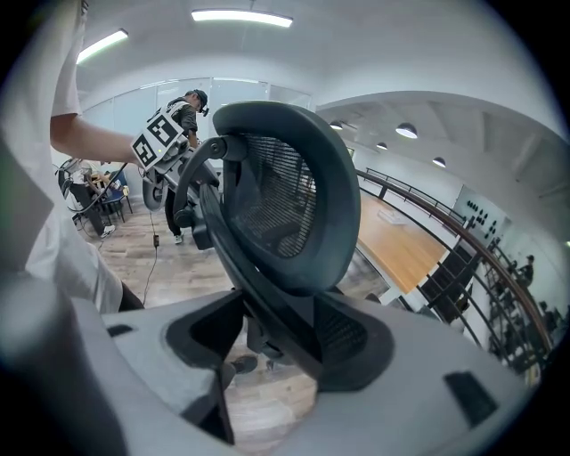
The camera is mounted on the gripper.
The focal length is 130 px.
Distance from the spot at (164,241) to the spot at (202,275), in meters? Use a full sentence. In the real scene, the spot at (202,275) and the spot at (164,241) are separated by 0.83 metres, point to point.
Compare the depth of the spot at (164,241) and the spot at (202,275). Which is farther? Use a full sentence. Between the spot at (164,241) and the spot at (202,275), the object deeper in the scene is the spot at (164,241).
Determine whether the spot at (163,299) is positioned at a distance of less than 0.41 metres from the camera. No.
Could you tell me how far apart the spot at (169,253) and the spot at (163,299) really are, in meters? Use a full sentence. Measured point to point, the spot at (169,253) and the spot at (163,299) are 0.59 metres apart.
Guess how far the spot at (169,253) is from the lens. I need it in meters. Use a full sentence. The camera is separated from the spot at (169,253) by 1.30 metres.
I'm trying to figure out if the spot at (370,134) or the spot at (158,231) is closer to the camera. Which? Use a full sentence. Between the spot at (158,231) and the spot at (370,134), the nearer to the camera turns out to be the spot at (158,231).
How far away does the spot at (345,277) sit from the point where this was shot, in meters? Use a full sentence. In camera coordinates, the spot at (345,277) has a depth of 1.39 metres.
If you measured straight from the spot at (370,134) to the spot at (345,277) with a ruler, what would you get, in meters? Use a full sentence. The distance of the spot at (370,134) from the spot at (345,277) is about 6.33 metres.
